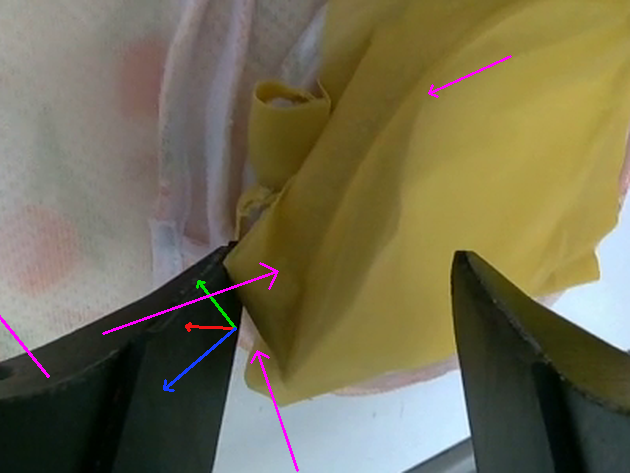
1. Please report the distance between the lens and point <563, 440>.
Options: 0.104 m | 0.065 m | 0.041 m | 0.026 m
0.065 m
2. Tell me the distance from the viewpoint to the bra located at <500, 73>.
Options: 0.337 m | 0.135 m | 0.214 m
0.135 m
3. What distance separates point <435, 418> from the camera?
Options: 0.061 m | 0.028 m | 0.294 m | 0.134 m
0.294 m
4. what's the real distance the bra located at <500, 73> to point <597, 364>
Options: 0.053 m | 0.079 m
0.079 m
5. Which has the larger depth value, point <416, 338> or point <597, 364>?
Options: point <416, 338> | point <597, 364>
point <416, 338>
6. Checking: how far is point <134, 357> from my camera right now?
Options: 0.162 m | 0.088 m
0.088 m
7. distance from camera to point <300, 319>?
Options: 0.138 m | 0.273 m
0.138 m
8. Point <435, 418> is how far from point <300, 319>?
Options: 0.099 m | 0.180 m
0.180 m
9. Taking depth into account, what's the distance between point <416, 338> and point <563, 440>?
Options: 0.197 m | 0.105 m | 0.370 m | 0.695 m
0.105 m
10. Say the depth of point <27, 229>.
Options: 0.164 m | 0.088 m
0.164 m
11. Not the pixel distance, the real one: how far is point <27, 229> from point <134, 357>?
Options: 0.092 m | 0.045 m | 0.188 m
0.092 m
